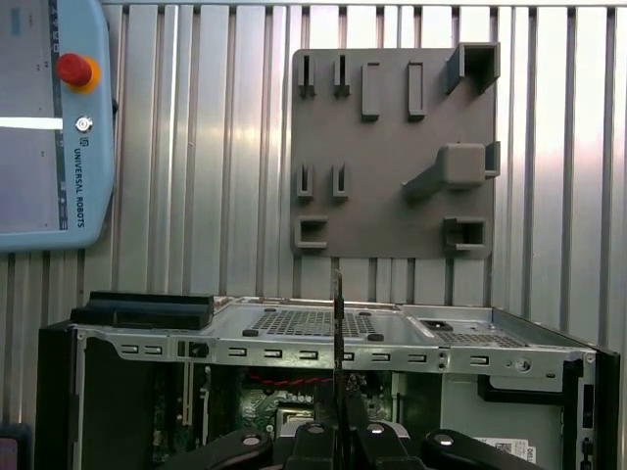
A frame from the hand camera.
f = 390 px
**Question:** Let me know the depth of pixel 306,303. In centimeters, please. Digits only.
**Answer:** 38.8

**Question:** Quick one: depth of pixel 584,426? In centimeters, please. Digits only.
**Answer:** 23.4

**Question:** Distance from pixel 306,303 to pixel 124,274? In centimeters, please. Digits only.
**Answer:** 19.8

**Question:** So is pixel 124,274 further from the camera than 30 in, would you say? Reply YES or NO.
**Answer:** NO

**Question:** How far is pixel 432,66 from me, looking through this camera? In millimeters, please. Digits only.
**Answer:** 397

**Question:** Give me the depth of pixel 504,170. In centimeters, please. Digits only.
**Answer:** 40.0

